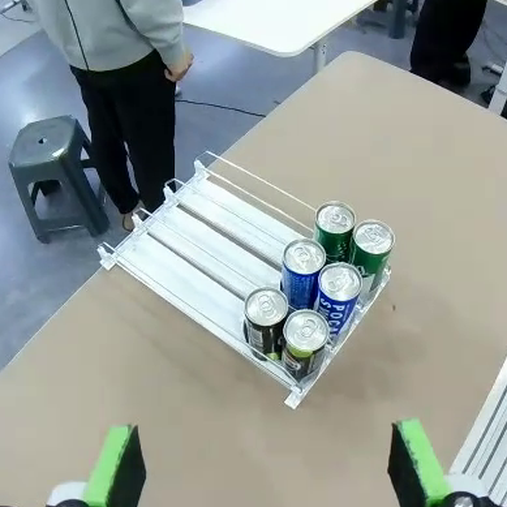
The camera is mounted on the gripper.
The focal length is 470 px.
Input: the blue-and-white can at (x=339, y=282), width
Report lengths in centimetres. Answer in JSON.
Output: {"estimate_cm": 4.4}
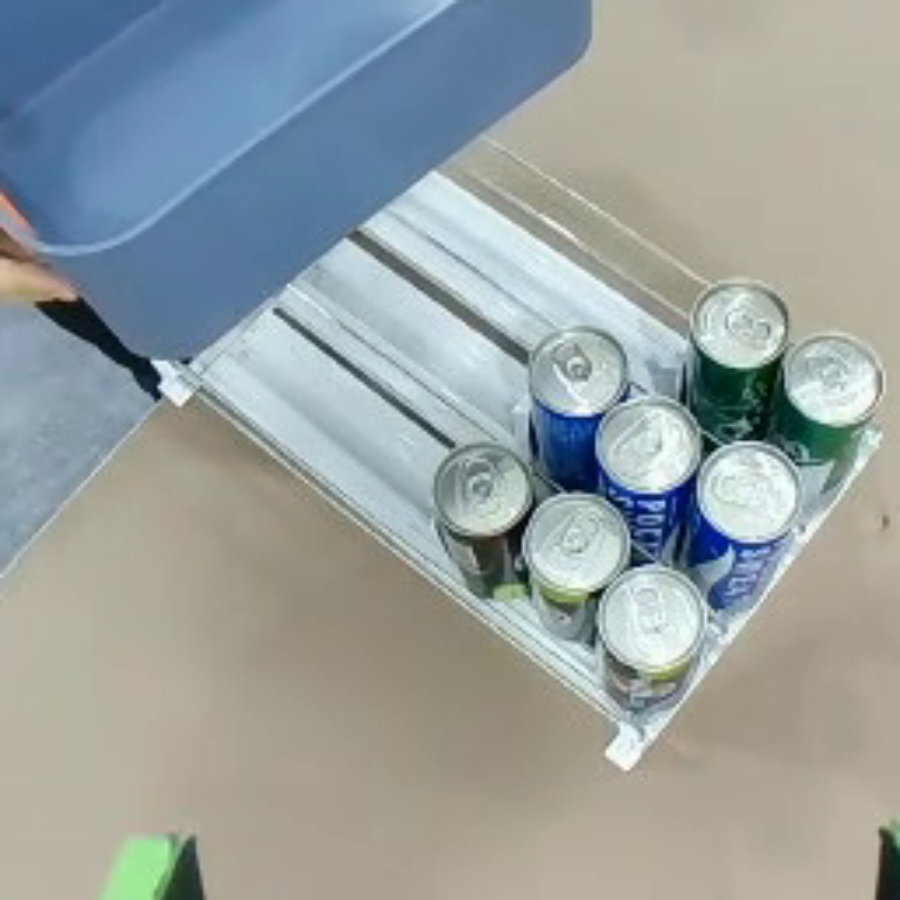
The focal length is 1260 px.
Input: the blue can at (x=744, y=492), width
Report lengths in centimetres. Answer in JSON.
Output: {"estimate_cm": 4.7}
